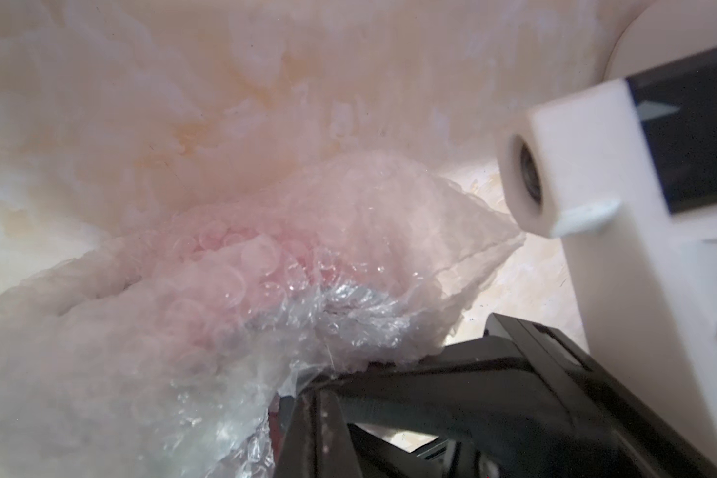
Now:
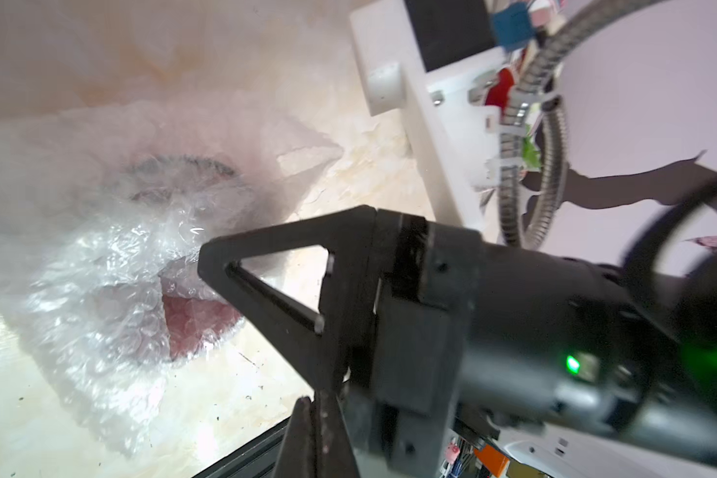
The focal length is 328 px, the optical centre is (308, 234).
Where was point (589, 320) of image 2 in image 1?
moved
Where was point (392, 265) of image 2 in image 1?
moved
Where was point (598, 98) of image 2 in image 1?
out of view
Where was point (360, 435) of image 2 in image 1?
moved
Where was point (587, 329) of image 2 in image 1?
moved
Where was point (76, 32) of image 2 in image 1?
[169, 64]
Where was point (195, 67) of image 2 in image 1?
[307, 76]
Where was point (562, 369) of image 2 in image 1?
out of view
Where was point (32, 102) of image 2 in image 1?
[130, 156]
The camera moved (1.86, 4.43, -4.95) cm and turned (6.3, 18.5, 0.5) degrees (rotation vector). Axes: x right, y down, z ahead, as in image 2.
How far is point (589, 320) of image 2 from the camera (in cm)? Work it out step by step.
Same point in image 1: it moved, so can't triangulate
Depth by eye: about 10.2 cm
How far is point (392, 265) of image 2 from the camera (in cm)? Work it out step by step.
Same point in image 1: it moved, so can't triangulate
Depth by eye: about 11.3 cm
